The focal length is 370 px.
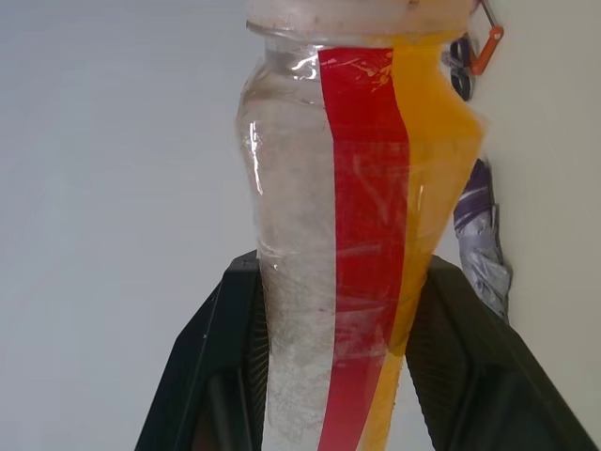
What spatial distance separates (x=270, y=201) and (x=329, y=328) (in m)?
0.029

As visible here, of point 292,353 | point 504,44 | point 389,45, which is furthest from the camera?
point 504,44

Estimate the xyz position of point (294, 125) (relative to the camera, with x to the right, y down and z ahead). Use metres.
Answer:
(-0.001, -0.017, 0.063)

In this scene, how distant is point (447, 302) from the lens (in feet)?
0.213

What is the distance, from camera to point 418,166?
0.201 ft

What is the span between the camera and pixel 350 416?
3.52 inches

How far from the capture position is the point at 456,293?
0.219 feet

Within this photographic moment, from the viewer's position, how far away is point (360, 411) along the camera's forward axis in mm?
88

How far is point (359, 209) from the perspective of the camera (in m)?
0.064

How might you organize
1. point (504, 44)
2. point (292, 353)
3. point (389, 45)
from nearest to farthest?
point (389, 45), point (292, 353), point (504, 44)

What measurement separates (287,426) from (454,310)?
0.057 metres

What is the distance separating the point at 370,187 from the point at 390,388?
0.170 feet

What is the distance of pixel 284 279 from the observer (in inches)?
2.91

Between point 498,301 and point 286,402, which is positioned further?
point 498,301

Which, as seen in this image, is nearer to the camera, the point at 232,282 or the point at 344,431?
the point at 232,282

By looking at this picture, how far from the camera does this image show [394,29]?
5.8 cm

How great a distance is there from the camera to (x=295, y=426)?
3.70 inches

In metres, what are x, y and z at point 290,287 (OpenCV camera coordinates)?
(-0.002, 0.012, 0.074)

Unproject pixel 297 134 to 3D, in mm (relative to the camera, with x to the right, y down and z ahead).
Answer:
(-1, -16, 62)

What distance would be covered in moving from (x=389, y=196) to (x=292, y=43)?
30 millimetres

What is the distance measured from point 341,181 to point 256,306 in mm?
28
